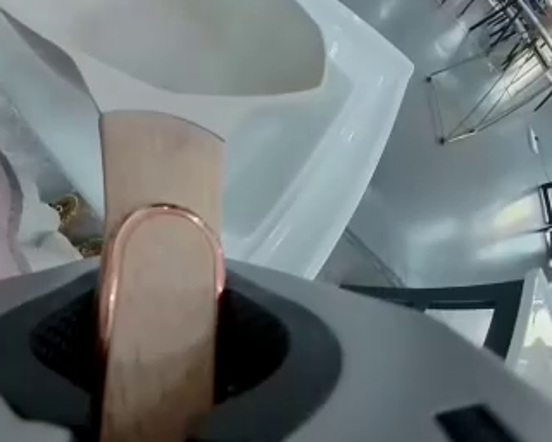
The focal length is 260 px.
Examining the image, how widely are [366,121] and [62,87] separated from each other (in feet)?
1.189

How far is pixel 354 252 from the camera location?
1011 millimetres

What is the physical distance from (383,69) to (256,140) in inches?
10.23

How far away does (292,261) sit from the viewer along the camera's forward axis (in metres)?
0.258

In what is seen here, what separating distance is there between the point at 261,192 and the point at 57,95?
23.0cm

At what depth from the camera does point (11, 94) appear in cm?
13.9

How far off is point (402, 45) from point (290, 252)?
1.892 m

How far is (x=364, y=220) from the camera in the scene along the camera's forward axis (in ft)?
3.310

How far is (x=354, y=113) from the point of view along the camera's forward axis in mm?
338

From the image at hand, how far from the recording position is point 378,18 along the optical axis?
4.911ft

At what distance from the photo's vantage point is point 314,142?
1.015 feet

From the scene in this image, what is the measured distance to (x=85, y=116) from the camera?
17.7 cm

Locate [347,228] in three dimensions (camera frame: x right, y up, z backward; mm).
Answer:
(231, -29, -919)

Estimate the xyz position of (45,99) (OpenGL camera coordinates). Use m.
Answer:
(-0.209, 0.102, -0.157)

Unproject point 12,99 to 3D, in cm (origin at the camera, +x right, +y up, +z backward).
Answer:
(-24.2, 9.9, -14.1)

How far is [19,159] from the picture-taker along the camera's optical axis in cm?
67.0
